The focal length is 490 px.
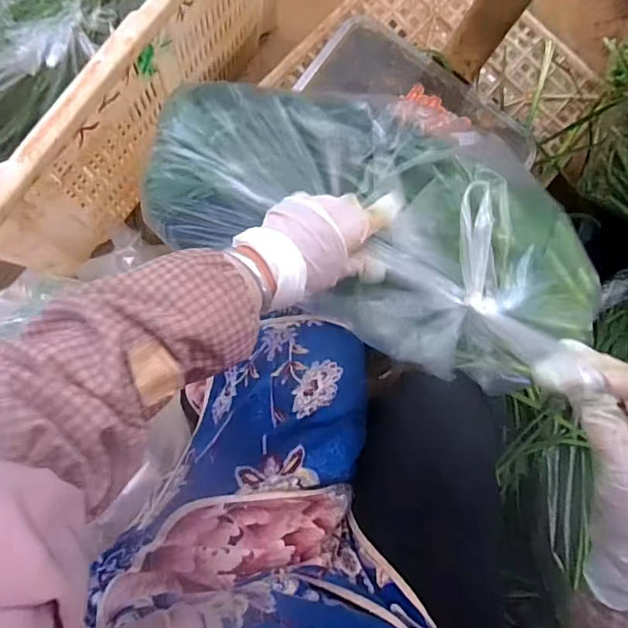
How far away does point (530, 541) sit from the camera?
683mm

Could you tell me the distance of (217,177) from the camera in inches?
17.11

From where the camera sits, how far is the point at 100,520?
592 mm

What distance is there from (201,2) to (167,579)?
2.006ft

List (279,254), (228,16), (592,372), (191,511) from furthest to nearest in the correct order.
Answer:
(228,16) > (191,511) > (279,254) > (592,372)

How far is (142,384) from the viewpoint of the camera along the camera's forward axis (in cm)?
29.6

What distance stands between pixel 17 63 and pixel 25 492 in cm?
69.6

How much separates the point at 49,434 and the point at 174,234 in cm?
28.1

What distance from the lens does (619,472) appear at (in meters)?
0.283

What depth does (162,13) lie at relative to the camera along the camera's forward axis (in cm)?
50.3

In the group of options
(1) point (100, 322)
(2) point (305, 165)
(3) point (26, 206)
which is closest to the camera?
(1) point (100, 322)

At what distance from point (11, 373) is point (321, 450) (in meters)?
0.253

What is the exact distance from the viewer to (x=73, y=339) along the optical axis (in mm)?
274

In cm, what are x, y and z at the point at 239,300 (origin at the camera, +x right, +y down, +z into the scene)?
(-4.8, -0.9, 31.9)

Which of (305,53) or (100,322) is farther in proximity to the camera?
(305,53)

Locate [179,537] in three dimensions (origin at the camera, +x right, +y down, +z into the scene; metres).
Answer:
(-0.109, 0.182, 0.401)

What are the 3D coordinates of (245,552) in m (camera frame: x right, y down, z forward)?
(-0.054, 0.189, 0.390)

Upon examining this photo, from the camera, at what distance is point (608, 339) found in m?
0.712

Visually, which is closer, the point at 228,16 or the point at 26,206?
the point at 26,206

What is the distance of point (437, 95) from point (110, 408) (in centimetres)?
54.4

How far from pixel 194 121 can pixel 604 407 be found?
407 mm

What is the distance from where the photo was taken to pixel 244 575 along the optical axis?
0.387 metres

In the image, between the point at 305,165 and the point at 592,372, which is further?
the point at 305,165
